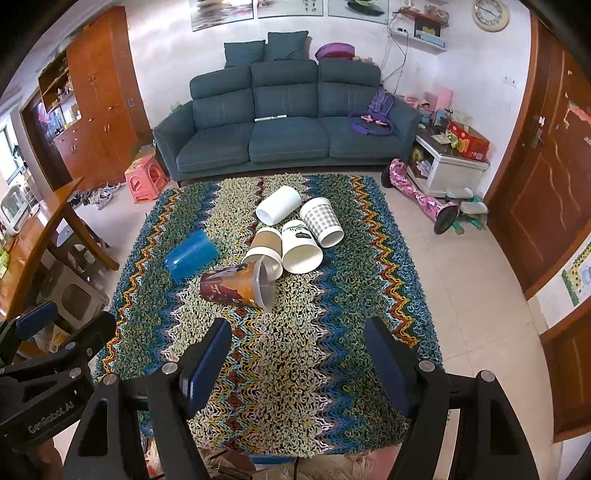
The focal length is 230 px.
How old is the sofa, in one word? Unknown; the photo can't show its age.
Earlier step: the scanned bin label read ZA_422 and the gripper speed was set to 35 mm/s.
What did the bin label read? The bin label read ZA_422.
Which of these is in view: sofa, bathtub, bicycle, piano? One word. Sofa
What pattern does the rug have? Multicoloured wavy zigzag stripes
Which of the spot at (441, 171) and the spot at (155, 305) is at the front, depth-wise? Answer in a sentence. When the spot at (441, 171) and the spot at (155, 305) are compared by distance to the camera, the closer is the spot at (155, 305).
